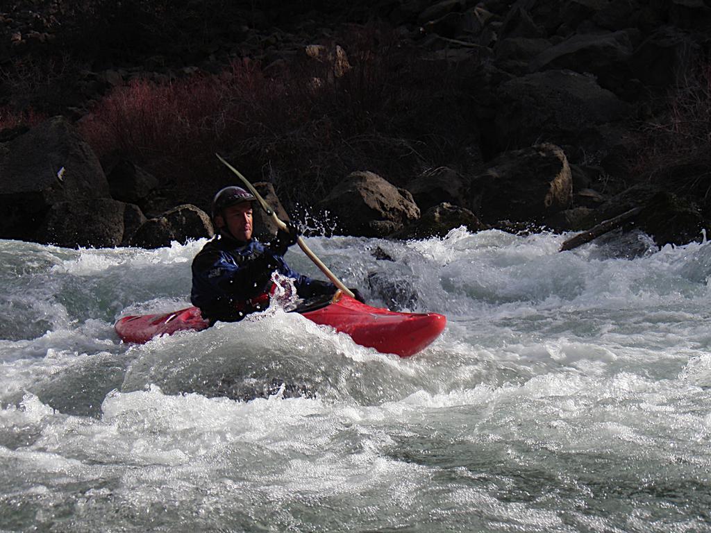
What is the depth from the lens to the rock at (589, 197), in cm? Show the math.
Edges: (573, 196), (605, 201)
Physical span parallel to the image plane ≈ 38.3 cm
Apparent span = √((605 − 573)² + (201 − 196)²) = 32 px
Focal length ≈ 870 px
Depth = focal length × physical span ÷ apparent span = 870 × 38.3 ÷ 32 = 1041.3 cm
